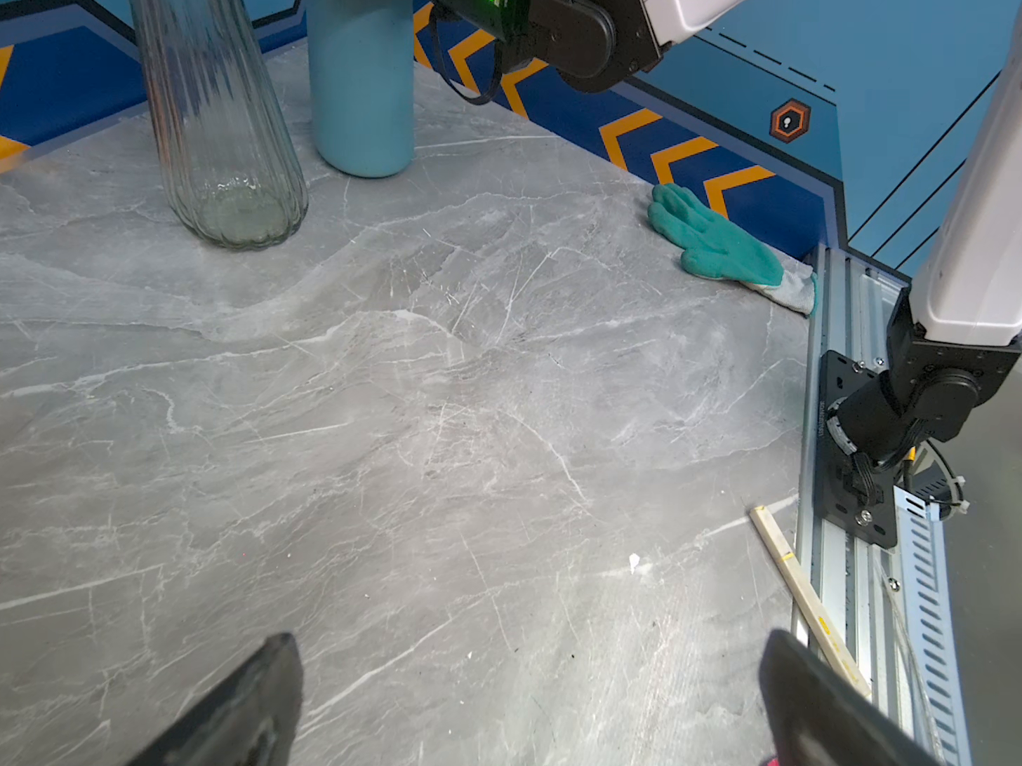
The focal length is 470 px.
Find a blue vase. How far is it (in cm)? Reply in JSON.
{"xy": [361, 31], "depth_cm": 38.8}
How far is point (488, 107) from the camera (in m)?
0.630
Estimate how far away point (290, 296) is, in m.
0.388
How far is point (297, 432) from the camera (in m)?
0.328
